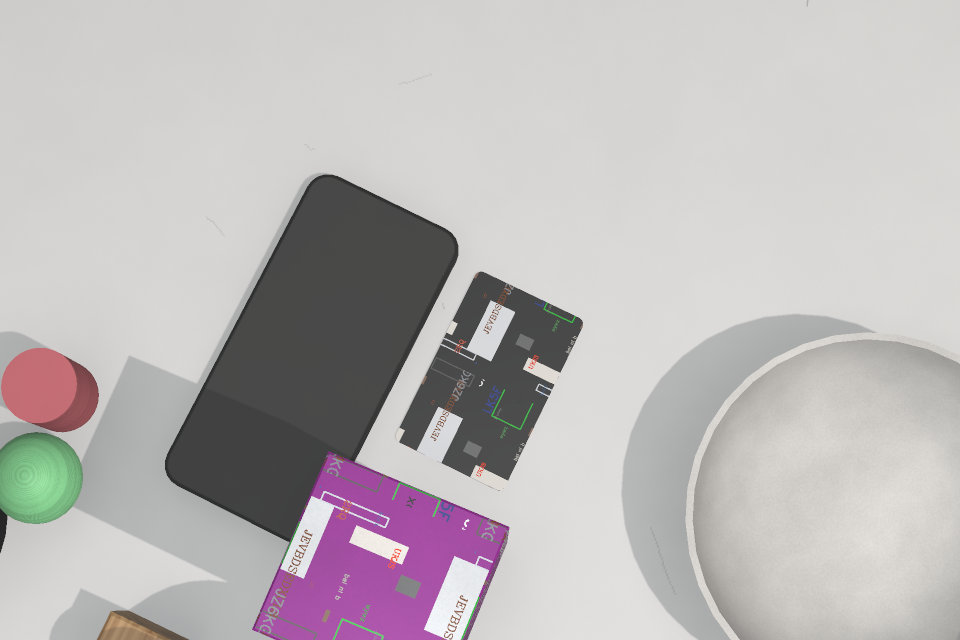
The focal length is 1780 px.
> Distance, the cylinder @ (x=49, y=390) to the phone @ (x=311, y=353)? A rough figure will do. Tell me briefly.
Around 0.11 m.
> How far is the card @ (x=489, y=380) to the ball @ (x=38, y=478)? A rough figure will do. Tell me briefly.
Best guess: 0.20 m.
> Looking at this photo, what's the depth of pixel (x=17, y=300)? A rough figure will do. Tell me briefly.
The camera is 0.81 m from pixel (x=17, y=300).
